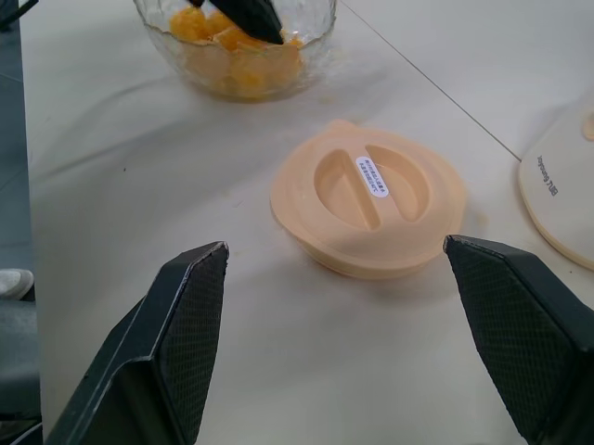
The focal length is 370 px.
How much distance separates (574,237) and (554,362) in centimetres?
24.1

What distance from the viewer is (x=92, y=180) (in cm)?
27.3

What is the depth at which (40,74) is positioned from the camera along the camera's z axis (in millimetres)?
341

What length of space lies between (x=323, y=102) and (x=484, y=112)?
0.16 metres

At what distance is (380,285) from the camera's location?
0.780 ft

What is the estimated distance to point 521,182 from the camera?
291 mm

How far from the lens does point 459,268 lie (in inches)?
3.80

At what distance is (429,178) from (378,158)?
4.1cm

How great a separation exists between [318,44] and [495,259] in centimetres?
28.9

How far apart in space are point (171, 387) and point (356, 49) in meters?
0.42

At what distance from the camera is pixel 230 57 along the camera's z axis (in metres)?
0.29

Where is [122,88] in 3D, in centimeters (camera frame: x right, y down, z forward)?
(-16.1, -12.7, 33.7)

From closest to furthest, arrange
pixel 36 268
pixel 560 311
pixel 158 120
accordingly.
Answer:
pixel 560 311 → pixel 36 268 → pixel 158 120

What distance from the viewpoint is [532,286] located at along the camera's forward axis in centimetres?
6.8

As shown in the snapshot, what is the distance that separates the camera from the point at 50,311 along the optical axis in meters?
0.21

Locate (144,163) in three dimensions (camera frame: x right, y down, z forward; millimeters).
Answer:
(-118, -48, 285)

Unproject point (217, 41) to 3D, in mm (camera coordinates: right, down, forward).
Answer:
(-73, -173, 342)

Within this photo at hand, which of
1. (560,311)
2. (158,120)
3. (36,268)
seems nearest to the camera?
(560,311)

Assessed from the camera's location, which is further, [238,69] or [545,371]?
[238,69]

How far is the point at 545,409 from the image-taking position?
0.06 metres

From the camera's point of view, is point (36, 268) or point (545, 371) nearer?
point (545, 371)

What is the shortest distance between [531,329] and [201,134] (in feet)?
0.94
